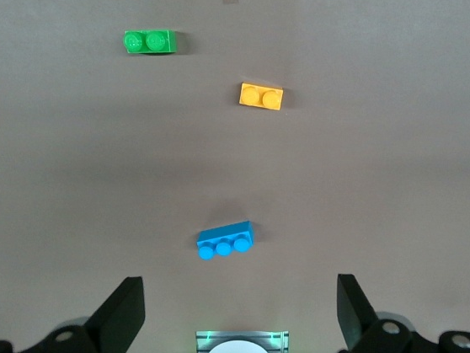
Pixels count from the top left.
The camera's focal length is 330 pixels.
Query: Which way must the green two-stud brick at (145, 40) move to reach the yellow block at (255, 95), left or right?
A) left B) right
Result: B
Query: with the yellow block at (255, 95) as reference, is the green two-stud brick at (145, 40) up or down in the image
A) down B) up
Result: B
